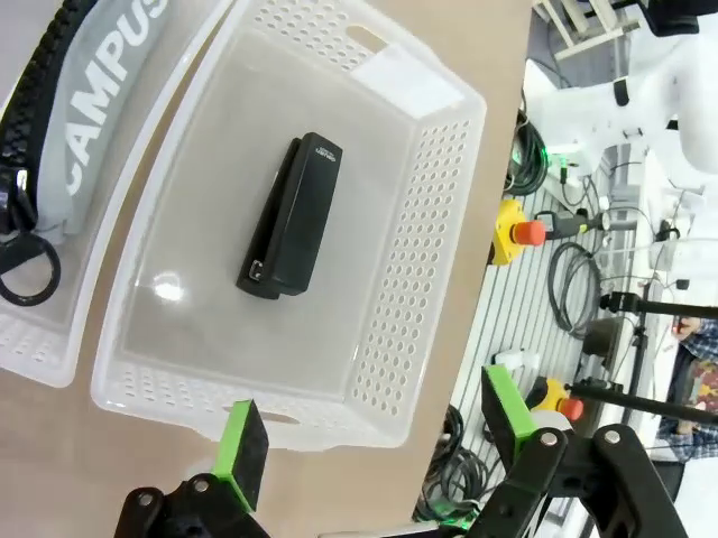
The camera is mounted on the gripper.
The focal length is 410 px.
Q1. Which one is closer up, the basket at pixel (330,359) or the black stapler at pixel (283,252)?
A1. black stapler

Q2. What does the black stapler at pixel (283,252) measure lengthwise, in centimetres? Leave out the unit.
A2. 12.0

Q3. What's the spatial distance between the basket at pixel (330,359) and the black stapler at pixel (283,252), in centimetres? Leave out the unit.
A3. 11.8

